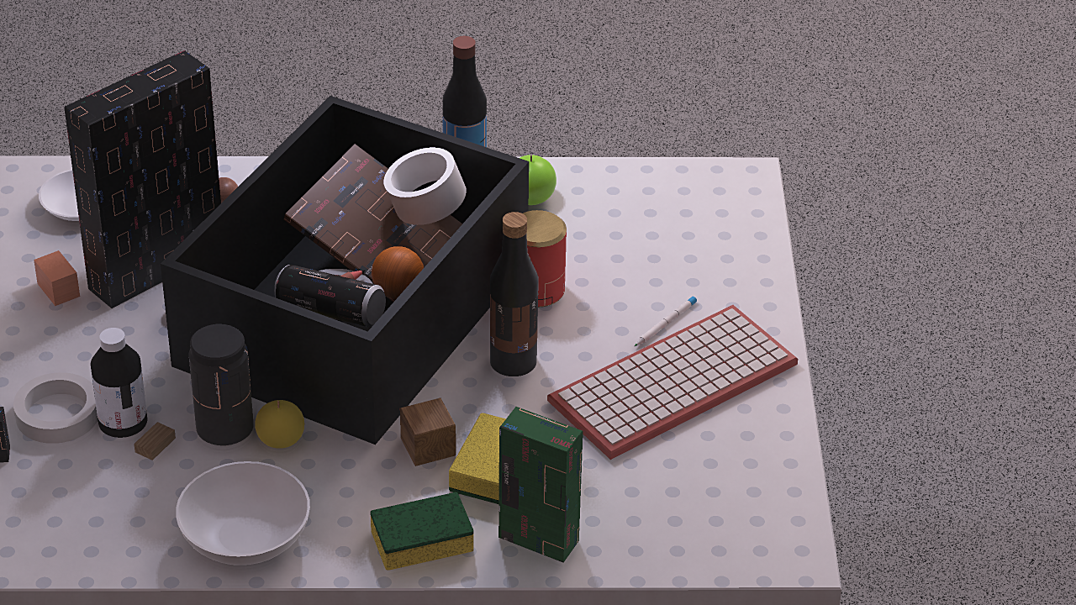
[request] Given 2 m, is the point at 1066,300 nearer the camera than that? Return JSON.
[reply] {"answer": false}
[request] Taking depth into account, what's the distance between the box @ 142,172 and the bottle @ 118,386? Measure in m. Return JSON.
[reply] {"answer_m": 0.31}
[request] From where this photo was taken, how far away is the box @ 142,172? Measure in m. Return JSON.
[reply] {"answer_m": 3.20}
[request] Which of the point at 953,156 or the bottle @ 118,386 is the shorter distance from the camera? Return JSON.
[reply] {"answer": "bottle @ 118,386"}
